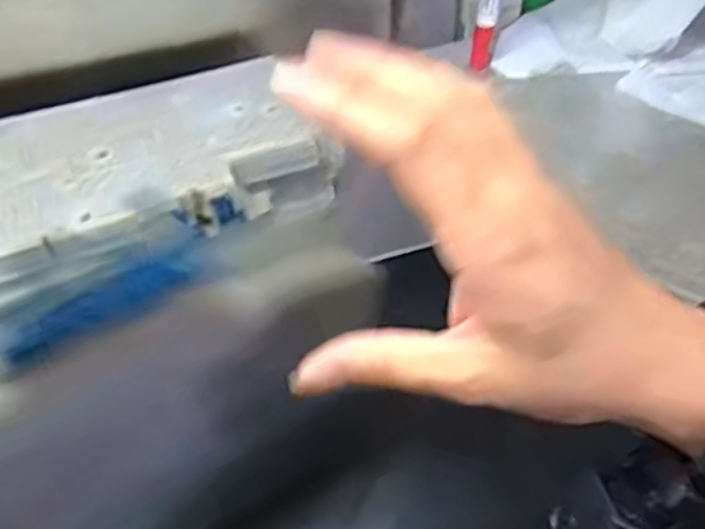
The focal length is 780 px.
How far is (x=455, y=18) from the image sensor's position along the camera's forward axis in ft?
2.096

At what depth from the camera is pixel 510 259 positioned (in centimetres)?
23.6

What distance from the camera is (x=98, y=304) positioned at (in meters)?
0.233

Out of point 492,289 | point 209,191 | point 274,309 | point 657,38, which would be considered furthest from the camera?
point 657,38

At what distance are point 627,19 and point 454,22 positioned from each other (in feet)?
0.453

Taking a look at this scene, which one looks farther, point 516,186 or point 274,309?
point 274,309

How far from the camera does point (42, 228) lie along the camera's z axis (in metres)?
0.432

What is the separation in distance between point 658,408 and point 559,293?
4.8 centimetres

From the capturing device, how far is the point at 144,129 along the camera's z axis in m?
0.481

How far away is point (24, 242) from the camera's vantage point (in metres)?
0.427

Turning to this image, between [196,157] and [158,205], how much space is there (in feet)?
0.140

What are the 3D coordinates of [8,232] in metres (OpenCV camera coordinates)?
(-0.189, -0.018, 0.432)

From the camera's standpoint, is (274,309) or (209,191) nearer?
(274,309)

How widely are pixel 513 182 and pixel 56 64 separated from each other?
1.239 ft

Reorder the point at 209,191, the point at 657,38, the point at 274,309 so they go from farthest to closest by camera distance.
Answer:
the point at 657,38, the point at 209,191, the point at 274,309

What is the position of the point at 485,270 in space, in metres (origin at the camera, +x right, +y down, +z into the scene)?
(0.040, 0.002, 0.238)

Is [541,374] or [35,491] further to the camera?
[35,491]

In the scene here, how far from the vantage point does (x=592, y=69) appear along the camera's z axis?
61.8 cm

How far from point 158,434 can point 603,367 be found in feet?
0.577

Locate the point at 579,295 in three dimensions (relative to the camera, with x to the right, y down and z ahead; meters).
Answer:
(0.070, 0.009, 0.241)

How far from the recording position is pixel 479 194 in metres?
0.238

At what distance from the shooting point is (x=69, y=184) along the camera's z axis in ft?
1.488

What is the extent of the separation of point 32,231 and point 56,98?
170mm
